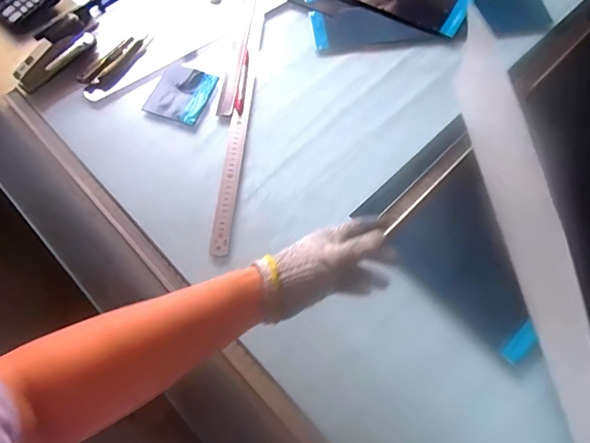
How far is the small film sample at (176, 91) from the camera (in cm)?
77.7
